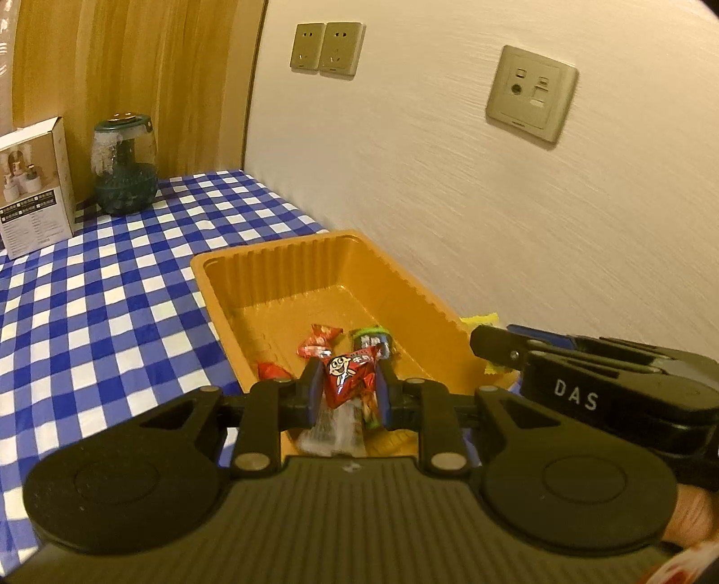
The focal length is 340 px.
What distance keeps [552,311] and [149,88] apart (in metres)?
0.73

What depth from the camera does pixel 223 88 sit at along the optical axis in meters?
0.57

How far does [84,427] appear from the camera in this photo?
0.669 feet

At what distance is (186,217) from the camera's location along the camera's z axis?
1.673 feet

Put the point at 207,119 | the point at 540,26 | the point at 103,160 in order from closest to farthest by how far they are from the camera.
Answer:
the point at 540,26 < the point at 103,160 < the point at 207,119

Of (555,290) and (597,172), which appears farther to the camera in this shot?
(555,290)

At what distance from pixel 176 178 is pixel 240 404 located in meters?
0.68

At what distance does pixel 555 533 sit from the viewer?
3.5 cm

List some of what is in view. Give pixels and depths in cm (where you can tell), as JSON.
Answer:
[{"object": "wall", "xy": [494, 202], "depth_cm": 33.5}, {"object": "red snack packet", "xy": [348, 374], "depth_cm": 15.1}, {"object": "dark glass jar", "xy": [125, 166]}, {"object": "white box", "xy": [34, 184]}, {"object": "orange tray", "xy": [279, 261], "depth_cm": 37.6}, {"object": "blue-and-white checked tablecloth", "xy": [90, 306], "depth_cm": 31.4}]

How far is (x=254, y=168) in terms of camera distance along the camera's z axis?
692 mm

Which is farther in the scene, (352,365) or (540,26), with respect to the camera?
(540,26)

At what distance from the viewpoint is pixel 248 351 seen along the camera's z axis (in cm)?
32.1

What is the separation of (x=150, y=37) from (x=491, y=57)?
56.9cm

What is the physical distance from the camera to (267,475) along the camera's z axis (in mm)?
57

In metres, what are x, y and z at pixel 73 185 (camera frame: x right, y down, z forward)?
(-0.527, -0.187, 0.457)

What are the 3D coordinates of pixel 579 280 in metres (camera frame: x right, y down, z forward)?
(0.233, -0.004, 0.283)

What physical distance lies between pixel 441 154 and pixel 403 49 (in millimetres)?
152

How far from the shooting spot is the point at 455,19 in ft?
0.93
